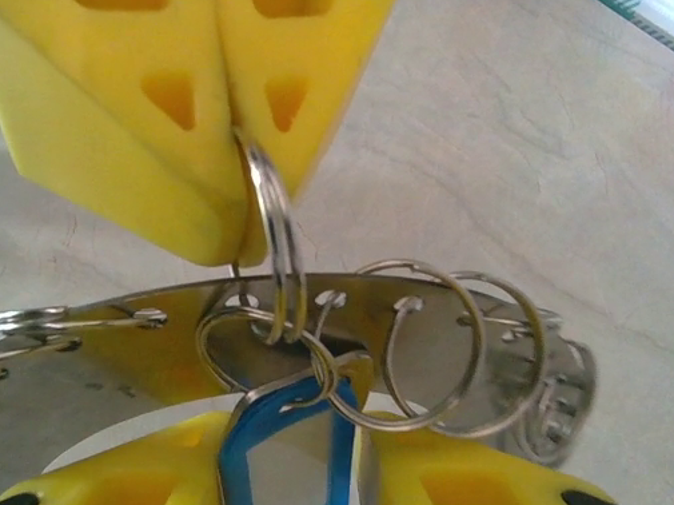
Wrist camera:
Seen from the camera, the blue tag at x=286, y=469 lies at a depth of 3.4 inches.
